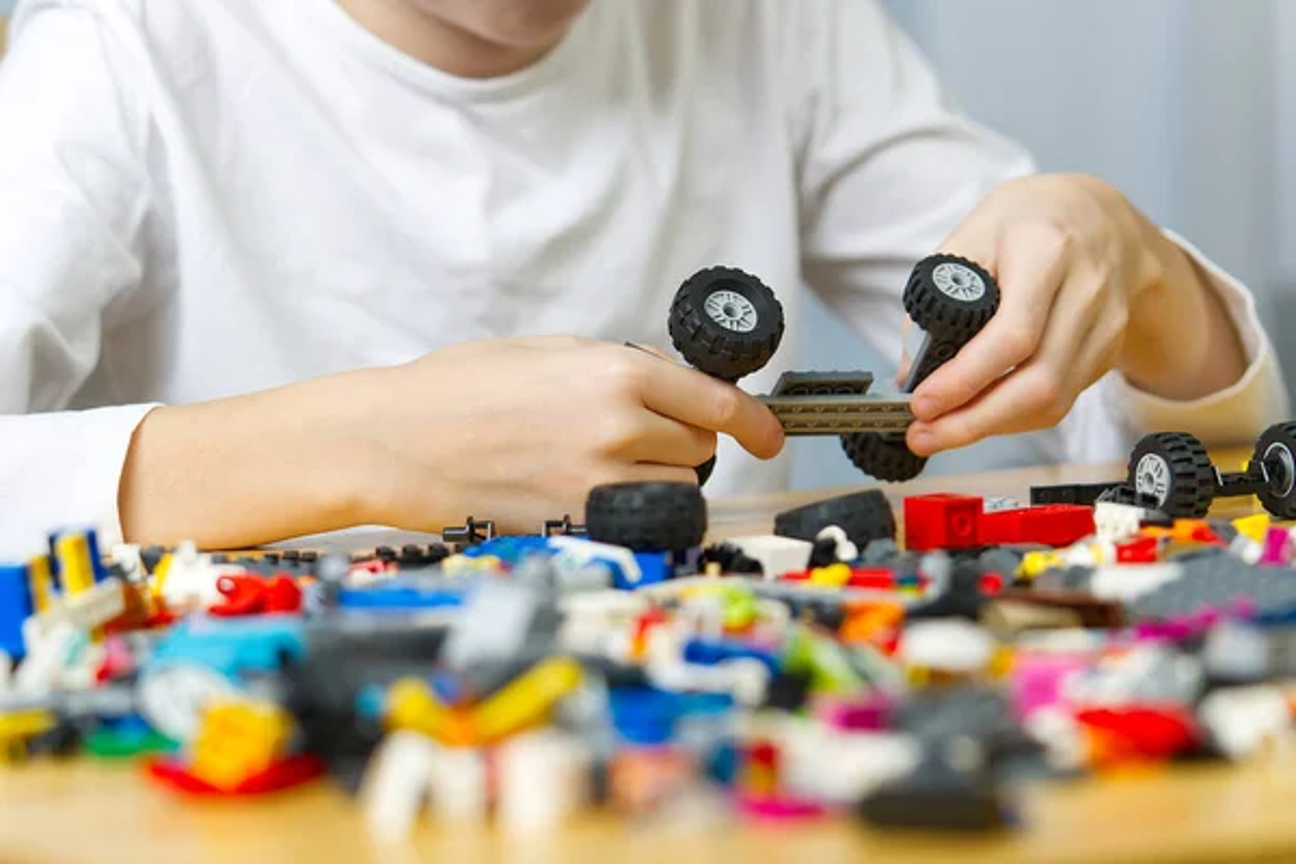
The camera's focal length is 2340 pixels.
true distance the red plastic brick seen at (1037,525) to the yellow plastic brick seen at (525,698): 218 millimeters
larger camera distance the yellow plastic brick seen at (525,698) or the red plastic brick seen at (1037,525): the red plastic brick
farther one between point (480,81) and the blue plastic brick seen at (232,644): point (480,81)
lens-to-point (549,318) distance: 817 millimeters
measured depth of point (523,731): 379 millimeters
point (240,20) distance from viewpoint: 794 millimeters
line length the blue plastic brick seen at (232,644) to point (523,731): 66 millimeters
